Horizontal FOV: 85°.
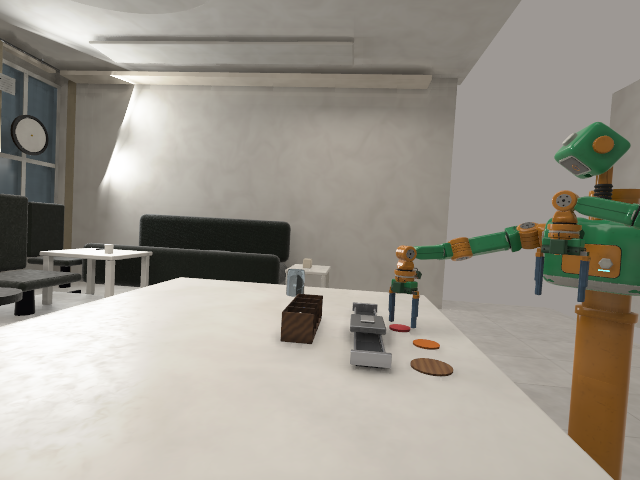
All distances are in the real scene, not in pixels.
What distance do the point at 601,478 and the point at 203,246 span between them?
4.852m

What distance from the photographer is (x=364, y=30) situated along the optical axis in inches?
148.39

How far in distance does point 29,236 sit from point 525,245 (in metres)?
4.757

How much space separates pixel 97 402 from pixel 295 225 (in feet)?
14.708

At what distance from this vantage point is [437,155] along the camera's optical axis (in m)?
4.837

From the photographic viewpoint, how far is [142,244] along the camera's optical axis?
4986 mm

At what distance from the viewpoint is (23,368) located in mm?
728

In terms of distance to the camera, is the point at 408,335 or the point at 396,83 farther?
the point at 396,83

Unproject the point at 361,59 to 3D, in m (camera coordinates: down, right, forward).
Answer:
(-2.269, 0.522, 4.415)

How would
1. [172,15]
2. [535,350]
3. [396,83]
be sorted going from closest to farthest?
[535,350], [172,15], [396,83]

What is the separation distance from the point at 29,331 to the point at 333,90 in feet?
15.570

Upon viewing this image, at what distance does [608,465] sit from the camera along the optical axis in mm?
1092

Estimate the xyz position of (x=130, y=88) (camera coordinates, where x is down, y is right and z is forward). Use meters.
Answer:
(-2.268, -2.837, 5.259)

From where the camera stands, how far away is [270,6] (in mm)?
3446

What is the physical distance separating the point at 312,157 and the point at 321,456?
475.1cm

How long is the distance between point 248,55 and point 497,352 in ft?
14.019

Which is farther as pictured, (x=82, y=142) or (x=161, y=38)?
(x=82, y=142)

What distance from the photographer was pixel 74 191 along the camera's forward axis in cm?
540.2

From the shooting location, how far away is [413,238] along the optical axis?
4.904m

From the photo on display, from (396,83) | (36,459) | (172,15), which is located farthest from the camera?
(396,83)

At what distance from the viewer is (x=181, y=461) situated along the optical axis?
0.475m

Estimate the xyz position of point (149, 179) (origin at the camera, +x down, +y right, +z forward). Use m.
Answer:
(-0.908, -2.559, 5.272)

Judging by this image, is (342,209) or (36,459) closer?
(36,459)
